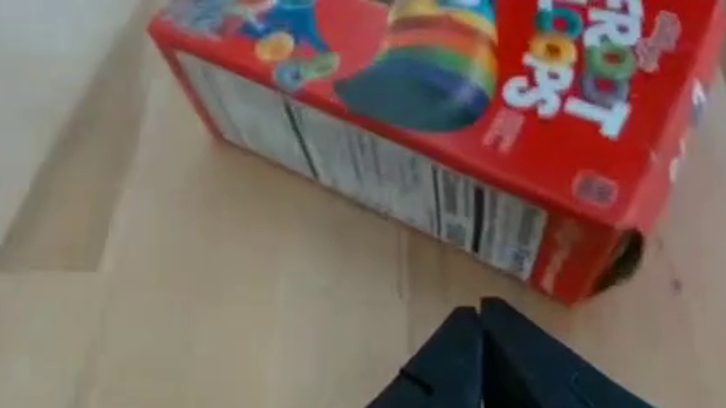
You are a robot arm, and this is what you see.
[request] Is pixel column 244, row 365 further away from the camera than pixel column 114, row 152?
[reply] No
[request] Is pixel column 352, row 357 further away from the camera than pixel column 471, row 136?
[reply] Yes
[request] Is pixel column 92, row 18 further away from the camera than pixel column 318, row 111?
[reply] Yes
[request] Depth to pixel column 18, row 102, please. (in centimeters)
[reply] ~20.2 centimetres
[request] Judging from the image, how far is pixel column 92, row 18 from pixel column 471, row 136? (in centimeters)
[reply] ~17.1 centimetres
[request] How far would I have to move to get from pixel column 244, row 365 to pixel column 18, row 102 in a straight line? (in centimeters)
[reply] ~12.9 centimetres
